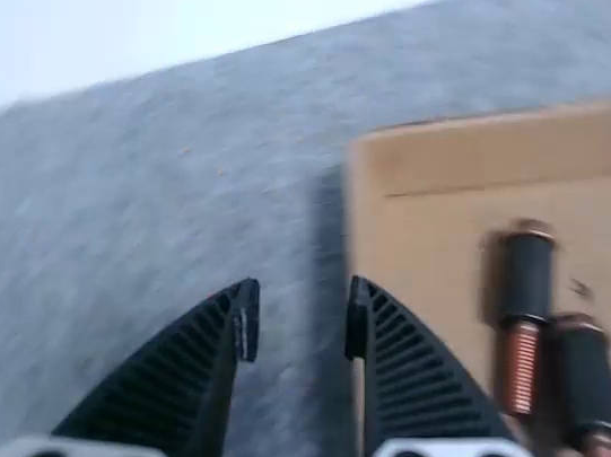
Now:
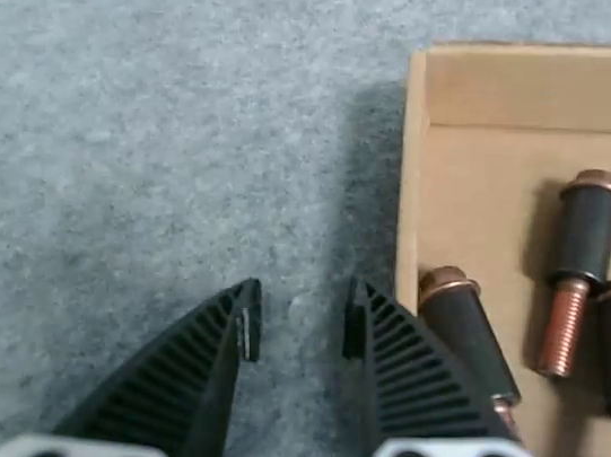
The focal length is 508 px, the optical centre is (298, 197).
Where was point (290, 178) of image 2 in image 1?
[267, 264]
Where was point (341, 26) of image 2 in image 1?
[299, 119]
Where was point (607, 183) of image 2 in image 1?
[534, 230]
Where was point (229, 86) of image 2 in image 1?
[206, 187]
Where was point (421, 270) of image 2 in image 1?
hidden
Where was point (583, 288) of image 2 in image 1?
[531, 329]
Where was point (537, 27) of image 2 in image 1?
[468, 96]
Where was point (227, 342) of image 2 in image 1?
on the gripper
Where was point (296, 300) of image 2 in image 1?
[283, 377]
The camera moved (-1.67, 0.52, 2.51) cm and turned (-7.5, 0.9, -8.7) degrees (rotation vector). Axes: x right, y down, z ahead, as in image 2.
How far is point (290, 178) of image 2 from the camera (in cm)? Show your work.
Match in image 1: (267, 264)
Lens distortion: small
With the camera's turn undone = (267, 264) rotated by (7.5, -0.9, 8.7) degrees = (255, 191)
Parallax in x = 255 - 290 = -35 px
Pixels from centre = 255 - 298 = -43 px
Depth = (focal length * move right - pixels from centre * move ahead) / parallax = (508 * (-1.67) - (-43) * 2.51) / (-35) = (-848.36 - (-107.93)) / (-35) = -740.43 / (-35) = 21.2 cm
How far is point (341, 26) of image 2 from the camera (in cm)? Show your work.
Match in image 1: (299, 119)
Lens distortion: small
With the camera's turn undone = (299, 119) rotated by (7.5, -0.9, 8.7) degrees = (308, 50)
Parallax in x = 308 - 341 = -33 px
Pixels from centre = 308 - 298 = 10 px
Depth = (focal length * move right - pixels from centre * move ahead) / parallax = (508 * (-1.67) - 10 * 2.51) / (-33) = (-848.36 - 25.1) / (-33) = -873.46 / (-33) = 26.5 cm
